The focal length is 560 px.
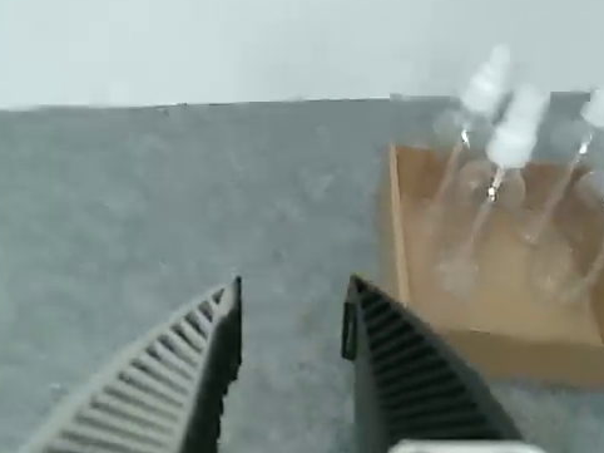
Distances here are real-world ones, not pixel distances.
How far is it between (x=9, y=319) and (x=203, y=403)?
34.2cm

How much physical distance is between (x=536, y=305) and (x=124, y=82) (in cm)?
43.4

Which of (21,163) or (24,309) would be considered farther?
(21,163)

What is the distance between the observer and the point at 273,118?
0.560 meters

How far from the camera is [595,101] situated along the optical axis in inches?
15.89

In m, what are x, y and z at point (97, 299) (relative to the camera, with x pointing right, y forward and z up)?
(-0.142, 0.396, -0.050)

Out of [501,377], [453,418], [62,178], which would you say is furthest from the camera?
[62,178]

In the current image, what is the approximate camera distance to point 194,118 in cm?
55.1

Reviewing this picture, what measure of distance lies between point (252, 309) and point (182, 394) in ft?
1.016

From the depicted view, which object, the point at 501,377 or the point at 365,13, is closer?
the point at 501,377

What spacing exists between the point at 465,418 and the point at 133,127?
0.499 meters

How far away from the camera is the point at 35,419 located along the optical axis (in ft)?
1.112

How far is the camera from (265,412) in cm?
34.7

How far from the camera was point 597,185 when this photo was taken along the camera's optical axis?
428mm

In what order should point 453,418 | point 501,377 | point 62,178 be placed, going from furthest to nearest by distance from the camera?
point 62,178 > point 501,377 > point 453,418

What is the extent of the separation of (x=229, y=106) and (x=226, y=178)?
10.9 centimetres

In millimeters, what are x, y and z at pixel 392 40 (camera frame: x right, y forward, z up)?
(95, 585, 194)

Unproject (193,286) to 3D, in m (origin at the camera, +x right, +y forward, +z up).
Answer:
(-0.078, 0.409, -0.043)

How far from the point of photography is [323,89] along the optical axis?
612mm

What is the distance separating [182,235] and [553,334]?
0.933 ft

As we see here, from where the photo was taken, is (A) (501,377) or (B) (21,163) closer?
(A) (501,377)

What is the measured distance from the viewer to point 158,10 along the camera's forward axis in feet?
1.718

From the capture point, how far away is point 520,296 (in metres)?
0.432
